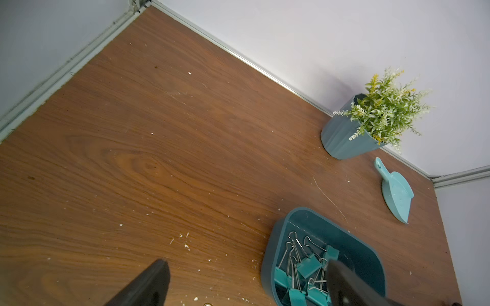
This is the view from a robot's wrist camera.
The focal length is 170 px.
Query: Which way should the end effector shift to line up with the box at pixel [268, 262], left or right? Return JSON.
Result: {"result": "right"}
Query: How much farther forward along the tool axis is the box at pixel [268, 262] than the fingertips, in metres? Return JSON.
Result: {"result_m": 0.126}
